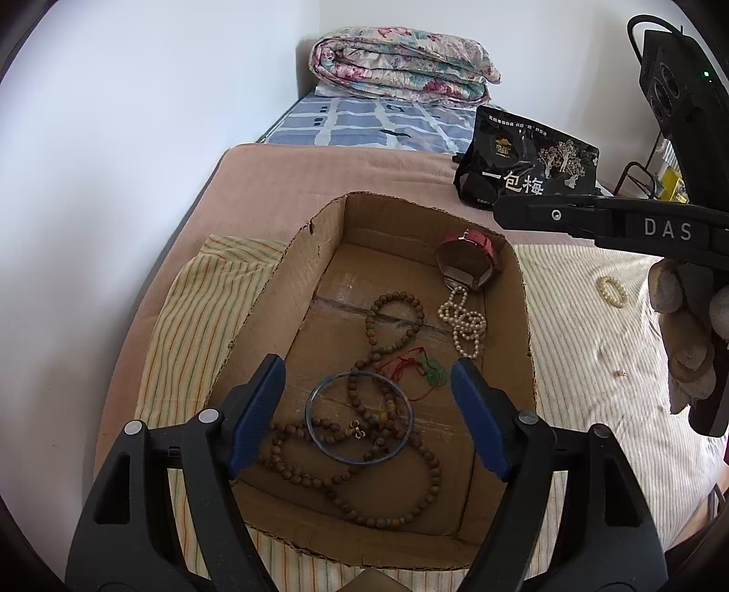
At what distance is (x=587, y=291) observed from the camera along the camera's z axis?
28.6 cm

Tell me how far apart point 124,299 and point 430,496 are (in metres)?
0.334

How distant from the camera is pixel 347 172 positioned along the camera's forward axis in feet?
1.361

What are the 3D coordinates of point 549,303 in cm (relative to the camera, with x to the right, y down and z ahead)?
(20.7, 1.8, 26.8)

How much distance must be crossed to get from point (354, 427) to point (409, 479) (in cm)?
5.2

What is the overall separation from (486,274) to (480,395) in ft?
0.611

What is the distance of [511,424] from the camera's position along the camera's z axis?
0.067 metres

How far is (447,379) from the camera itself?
8.03 inches

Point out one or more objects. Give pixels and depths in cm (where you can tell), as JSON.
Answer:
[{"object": "red-strapped watch", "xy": [469, 257], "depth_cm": 24.2}, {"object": "folded floral quilt", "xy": [401, 64], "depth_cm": 79.6}, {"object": "metal rack", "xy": [647, 178]}, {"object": "pearl necklace", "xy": [463, 321]}, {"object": "blue bangle", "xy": [360, 418]}, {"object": "black snack bag", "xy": [524, 169], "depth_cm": 33.9}]

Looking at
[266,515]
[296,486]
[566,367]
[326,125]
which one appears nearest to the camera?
[266,515]

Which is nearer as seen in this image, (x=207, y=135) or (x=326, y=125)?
(x=207, y=135)

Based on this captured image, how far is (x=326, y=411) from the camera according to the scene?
7.06 inches

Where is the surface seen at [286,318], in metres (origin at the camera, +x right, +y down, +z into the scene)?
(-0.058, 0.023, 0.200)

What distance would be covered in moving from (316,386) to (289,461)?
0.189ft

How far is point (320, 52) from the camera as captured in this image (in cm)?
72.2

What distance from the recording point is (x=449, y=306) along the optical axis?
242 millimetres

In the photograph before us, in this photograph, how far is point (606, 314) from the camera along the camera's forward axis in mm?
263

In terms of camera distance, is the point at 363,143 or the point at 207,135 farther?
the point at 363,143
